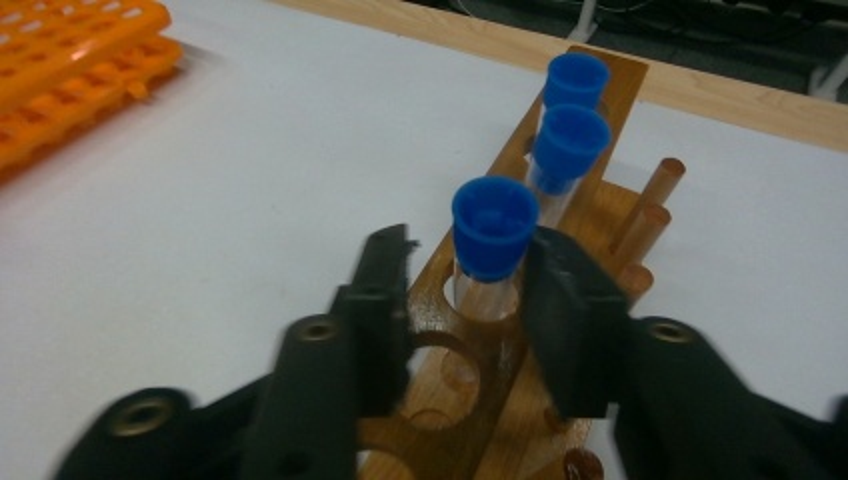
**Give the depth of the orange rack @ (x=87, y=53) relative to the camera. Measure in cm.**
27.1cm.

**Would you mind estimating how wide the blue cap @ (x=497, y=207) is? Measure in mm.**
The blue cap @ (x=497, y=207): about 14mm.

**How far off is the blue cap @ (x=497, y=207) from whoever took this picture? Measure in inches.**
Somewhere near 3.1in.

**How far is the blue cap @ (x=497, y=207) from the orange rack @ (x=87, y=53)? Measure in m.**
About 0.315m.

